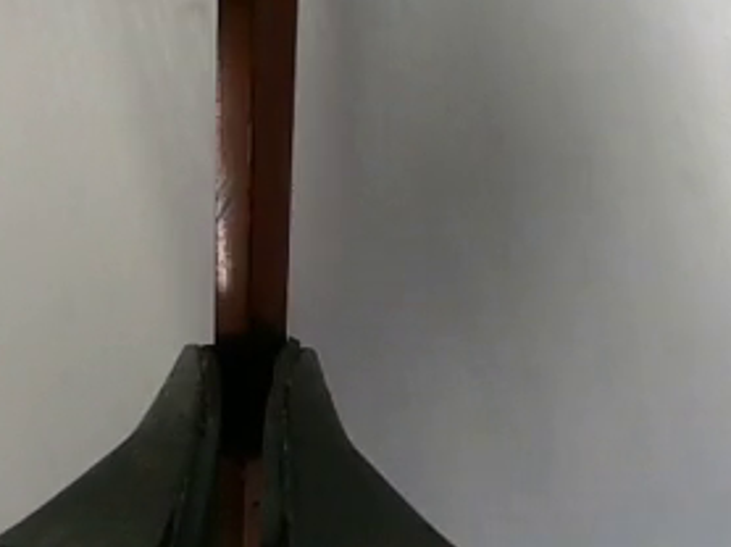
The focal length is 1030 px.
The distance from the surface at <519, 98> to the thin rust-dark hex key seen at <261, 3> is 113 millimetres.
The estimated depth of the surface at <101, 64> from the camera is 249 millimetres.
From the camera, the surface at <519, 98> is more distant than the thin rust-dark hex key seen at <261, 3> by 103 millimetres.
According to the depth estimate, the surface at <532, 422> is 251 millimetres from the camera.
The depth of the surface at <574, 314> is 241 millimetres.
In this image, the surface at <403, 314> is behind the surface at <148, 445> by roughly 149 millimetres.
